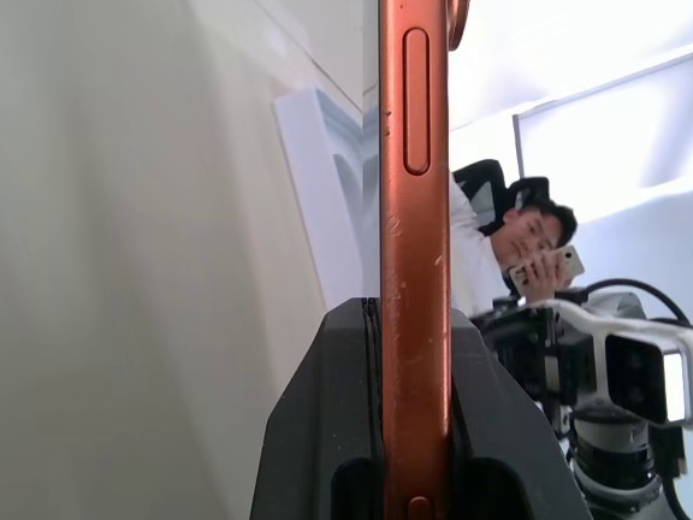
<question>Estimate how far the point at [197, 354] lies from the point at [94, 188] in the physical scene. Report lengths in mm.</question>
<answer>roughly 50 mm</answer>
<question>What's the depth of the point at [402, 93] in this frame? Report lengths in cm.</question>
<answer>roughly 6.5 cm</answer>
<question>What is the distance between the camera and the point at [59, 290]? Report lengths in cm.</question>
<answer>roughly 9.4 cm</answer>
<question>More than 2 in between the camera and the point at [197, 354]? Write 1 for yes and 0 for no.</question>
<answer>1</answer>
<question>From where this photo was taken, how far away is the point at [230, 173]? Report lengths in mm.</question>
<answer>roughly 177 mm</answer>
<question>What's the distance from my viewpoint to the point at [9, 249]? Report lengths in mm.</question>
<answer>roughly 87 mm</answer>
